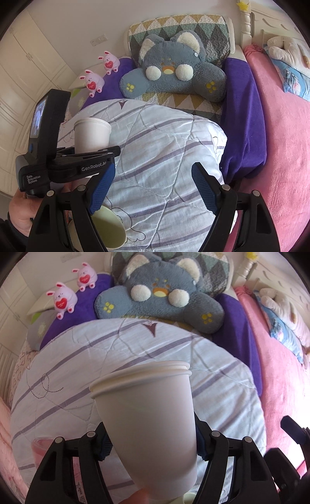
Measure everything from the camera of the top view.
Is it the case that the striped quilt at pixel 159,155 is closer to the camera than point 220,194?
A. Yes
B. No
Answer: B
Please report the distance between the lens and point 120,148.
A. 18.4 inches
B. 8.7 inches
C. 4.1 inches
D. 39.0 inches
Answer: B
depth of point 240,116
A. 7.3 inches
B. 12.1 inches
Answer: B
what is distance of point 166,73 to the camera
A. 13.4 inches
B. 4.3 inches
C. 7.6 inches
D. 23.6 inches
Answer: D
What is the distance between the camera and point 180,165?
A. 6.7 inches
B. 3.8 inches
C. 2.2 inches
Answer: A
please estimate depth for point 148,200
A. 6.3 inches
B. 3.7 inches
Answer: A
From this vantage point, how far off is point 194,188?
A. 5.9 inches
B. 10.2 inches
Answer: A
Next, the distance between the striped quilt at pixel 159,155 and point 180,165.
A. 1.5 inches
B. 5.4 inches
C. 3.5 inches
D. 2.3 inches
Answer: A
